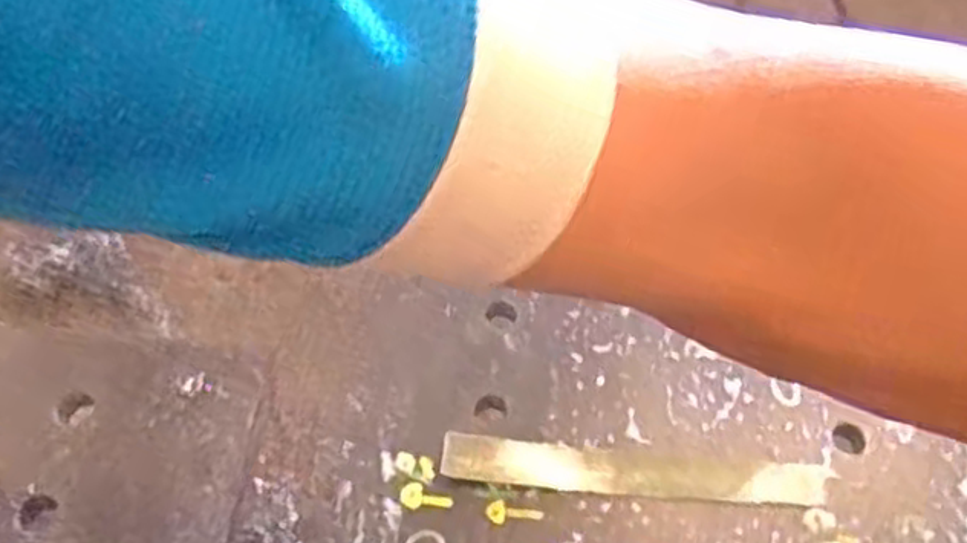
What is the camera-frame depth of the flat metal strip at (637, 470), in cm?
71.3
